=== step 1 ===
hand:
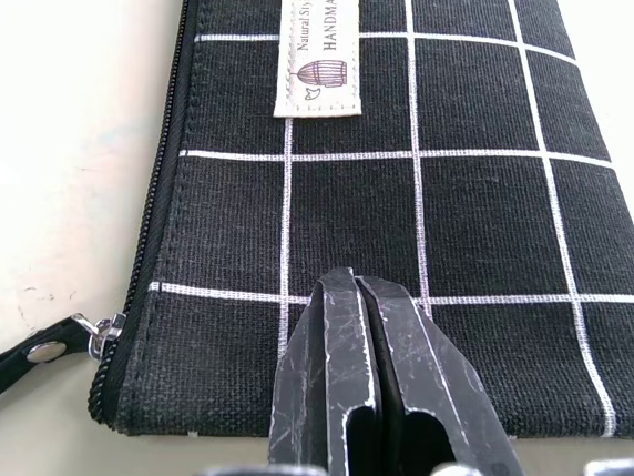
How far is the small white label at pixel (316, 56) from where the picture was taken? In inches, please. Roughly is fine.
5 in

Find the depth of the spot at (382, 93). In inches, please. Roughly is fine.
5 in

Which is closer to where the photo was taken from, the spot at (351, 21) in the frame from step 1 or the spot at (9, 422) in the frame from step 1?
The spot at (9, 422) in the frame from step 1

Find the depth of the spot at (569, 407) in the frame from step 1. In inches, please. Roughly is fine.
4 in

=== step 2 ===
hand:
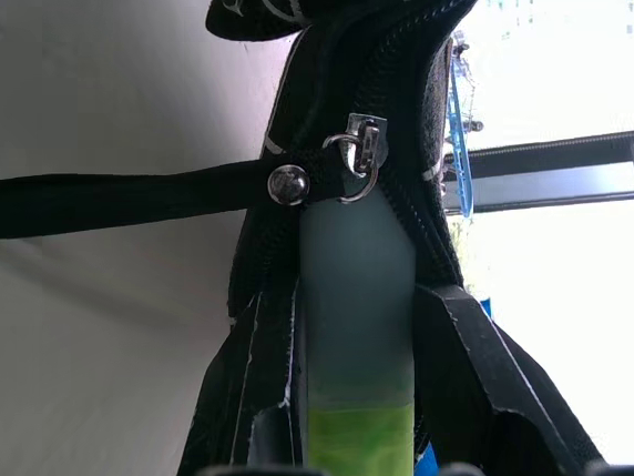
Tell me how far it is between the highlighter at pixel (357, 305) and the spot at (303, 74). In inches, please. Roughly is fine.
2 in

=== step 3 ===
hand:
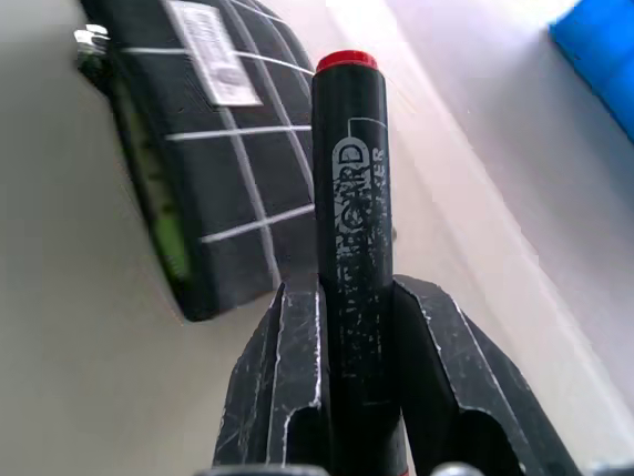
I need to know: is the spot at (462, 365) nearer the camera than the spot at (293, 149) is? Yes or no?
Yes

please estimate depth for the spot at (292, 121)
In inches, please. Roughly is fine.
8 in

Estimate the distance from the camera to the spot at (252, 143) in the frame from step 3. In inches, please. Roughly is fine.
7 in

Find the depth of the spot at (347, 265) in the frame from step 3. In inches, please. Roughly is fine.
3 in

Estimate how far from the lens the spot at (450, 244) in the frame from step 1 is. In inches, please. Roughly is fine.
5 in

